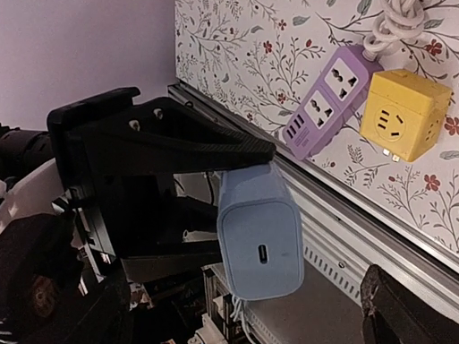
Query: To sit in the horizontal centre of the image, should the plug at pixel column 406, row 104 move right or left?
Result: Left
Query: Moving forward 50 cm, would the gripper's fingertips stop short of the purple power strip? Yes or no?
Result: No
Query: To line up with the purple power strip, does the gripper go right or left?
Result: Right
